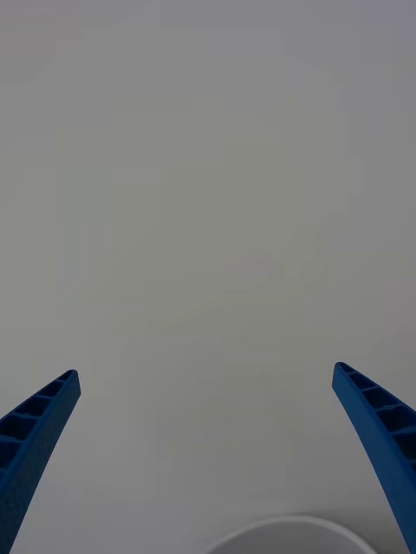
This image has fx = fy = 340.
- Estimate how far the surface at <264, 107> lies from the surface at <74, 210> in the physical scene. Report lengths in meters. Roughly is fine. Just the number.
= 0.22
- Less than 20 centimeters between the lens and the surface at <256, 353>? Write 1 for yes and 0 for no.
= 0
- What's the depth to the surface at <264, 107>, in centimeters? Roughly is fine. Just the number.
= 32
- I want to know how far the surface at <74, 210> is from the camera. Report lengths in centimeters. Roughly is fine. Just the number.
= 37
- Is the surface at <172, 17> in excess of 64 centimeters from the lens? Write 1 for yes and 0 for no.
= 0
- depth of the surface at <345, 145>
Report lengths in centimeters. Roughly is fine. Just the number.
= 29
